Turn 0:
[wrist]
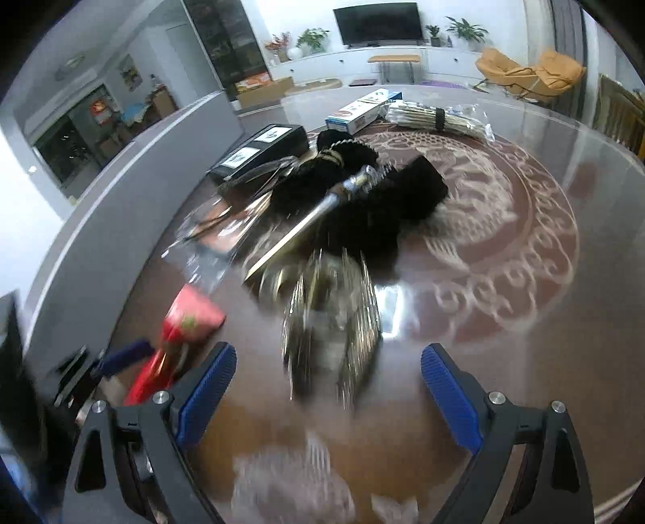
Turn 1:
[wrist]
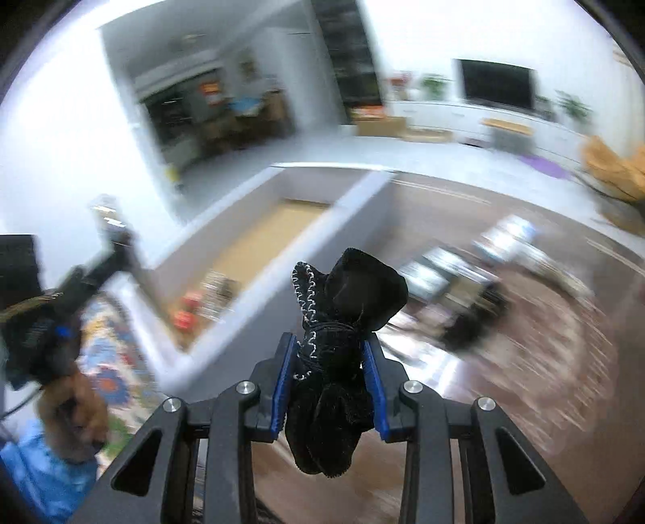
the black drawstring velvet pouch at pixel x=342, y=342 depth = 0.107 meters
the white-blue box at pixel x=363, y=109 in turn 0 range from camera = 0.276 meters
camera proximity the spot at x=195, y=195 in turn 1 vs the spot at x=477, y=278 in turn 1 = the spot at x=477, y=278 in turn 1
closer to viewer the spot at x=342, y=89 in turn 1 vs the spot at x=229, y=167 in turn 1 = the spot at x=342, y=89 in turn 1
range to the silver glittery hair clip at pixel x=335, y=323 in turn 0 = 0.143 meters
